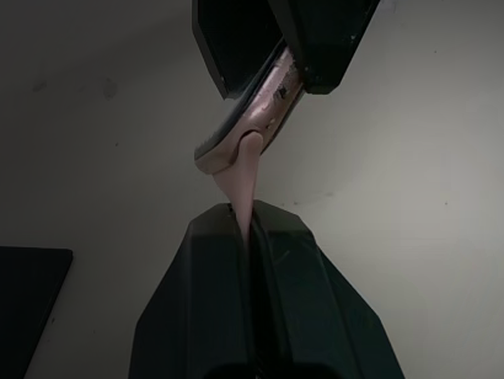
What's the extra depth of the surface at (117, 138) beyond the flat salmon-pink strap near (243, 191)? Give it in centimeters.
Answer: 13
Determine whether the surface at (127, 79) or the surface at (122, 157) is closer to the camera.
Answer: surface at (122, 157)
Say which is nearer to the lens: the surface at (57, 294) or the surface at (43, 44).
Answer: surface at (57, 294)
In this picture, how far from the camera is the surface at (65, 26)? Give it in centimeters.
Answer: 30
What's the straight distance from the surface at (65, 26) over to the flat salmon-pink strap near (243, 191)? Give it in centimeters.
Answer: 27
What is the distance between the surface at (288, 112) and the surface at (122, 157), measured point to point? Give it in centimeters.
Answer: 14
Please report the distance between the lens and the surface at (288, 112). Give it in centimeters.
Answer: 9
